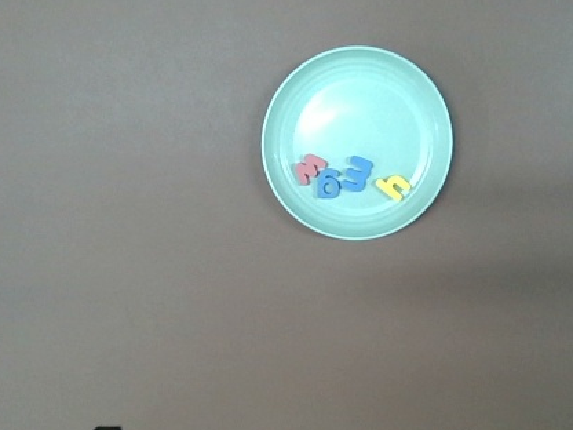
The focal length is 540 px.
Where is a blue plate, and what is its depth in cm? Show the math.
Location: (358, 127)
Opposite edges: (357, 47), (357, 239)
Apparent size = 239 − 47 = 192 px
Actual size ≈ 19.8 cm
Distance from the camera = focal length × actual size / apparent size = 540 × 19.8 / 192 = 55.7 cm
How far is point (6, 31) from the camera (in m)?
0.58
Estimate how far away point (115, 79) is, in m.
0.58
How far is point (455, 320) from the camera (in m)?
0.62
